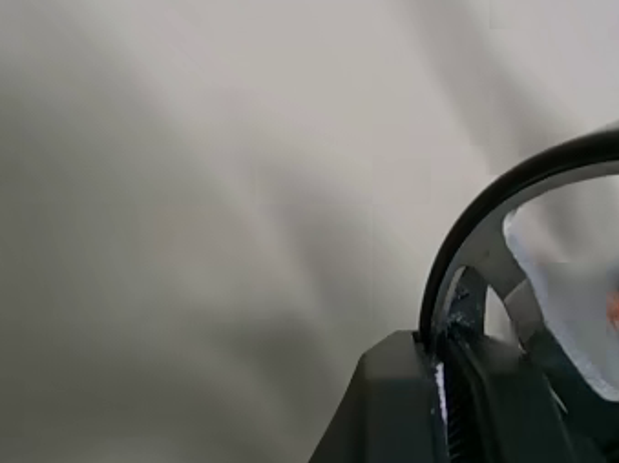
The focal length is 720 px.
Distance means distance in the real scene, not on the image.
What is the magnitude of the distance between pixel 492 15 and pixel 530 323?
19.1cm

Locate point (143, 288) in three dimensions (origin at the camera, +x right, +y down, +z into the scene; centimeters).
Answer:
(-2.4, 0.9, 10.9)

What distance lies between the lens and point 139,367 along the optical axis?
0.338 feet

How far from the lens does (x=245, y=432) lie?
112mm

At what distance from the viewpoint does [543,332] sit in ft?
0.295

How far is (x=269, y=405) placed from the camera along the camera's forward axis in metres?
0.117

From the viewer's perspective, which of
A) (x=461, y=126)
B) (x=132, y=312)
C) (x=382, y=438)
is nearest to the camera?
(x=382, y=438)

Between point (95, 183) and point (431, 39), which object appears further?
point (431, 39)

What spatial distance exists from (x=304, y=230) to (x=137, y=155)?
0.119ft

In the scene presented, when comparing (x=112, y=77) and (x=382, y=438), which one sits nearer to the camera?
(x=382, y=438)

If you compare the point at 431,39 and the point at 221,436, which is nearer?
the point at 221,436

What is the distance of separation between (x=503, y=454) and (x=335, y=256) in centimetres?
8.4

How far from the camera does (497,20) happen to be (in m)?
0.258

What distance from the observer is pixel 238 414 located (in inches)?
4.42

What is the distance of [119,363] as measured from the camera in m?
0.101

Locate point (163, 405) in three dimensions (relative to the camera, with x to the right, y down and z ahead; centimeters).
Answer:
(-2.1, 2.5, 10.3)

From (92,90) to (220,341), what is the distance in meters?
0.044

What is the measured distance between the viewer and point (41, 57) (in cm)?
11.2

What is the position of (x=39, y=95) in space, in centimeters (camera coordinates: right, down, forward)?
(-3.9, -1.9, 11.0)

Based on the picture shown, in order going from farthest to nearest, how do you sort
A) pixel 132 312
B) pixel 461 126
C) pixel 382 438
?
pixel 461 126 > pixel 132 312 > pixel 382 438

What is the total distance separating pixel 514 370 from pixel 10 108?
0.254 ft

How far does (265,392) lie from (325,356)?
1.8 centimetres

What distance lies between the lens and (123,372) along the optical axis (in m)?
0.101
